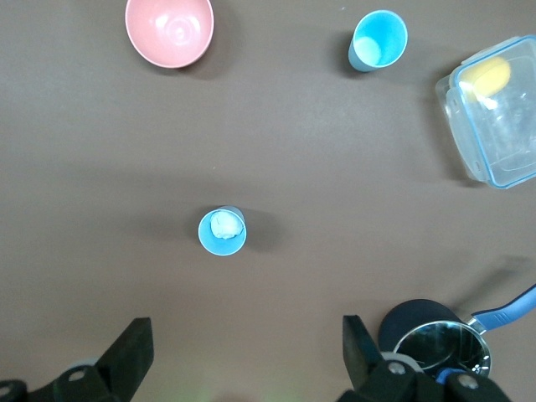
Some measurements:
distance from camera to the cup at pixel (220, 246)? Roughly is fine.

22 in.

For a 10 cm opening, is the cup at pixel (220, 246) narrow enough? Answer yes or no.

yes

